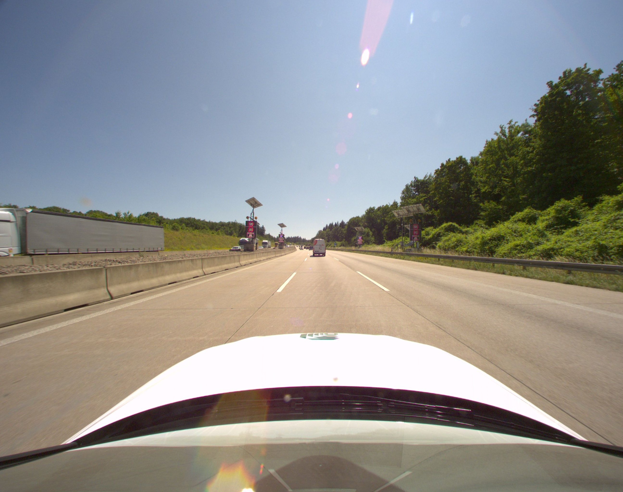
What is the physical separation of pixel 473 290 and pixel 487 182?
43505 mm

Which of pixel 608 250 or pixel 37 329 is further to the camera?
pixel 608 250

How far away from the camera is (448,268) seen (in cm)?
1470

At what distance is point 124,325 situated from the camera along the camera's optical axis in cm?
474

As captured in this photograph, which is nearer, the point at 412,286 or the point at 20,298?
the point at 20,298

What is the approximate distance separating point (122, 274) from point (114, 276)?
33 cm

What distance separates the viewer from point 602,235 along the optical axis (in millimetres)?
11393

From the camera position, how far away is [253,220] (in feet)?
97.0

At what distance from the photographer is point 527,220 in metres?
19.9

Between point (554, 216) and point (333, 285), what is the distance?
18291mm

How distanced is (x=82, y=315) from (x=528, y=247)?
71.5ft

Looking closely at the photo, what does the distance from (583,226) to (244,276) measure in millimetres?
19772

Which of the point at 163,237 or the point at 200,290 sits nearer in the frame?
the point at 200,290

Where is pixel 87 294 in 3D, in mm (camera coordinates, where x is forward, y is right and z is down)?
(6544, -6409, 1373)

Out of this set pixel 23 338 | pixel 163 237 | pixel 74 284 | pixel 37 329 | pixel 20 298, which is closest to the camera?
pixel 23 338

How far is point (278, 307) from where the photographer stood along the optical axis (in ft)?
19.3

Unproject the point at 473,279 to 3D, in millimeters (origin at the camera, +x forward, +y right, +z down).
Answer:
(9844, 6660, 1472)

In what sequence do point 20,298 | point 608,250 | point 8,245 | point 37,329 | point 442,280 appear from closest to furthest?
point 37,329
point 20,298
point 442,280
point 608,250
point 8,245

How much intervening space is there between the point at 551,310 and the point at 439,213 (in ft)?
171

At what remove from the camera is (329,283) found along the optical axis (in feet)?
31.1

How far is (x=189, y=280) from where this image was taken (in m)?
11.4

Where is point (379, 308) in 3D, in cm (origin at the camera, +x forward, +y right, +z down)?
(560, 153, 152)

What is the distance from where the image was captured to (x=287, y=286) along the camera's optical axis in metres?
8.97
